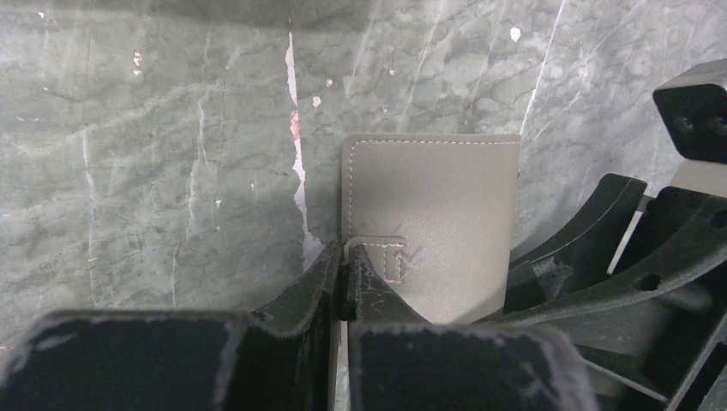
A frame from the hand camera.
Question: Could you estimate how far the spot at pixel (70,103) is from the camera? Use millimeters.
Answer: 105 millimeters

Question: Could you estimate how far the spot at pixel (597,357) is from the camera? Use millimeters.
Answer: 146 millimeters

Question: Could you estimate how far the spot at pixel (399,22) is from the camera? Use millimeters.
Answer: 150 millimeters

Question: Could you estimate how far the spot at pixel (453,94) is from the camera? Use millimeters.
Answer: 173 millimeters

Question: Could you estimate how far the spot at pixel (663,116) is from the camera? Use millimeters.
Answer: 186 millimeters

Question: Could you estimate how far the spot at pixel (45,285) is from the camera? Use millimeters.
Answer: 112 millimeters

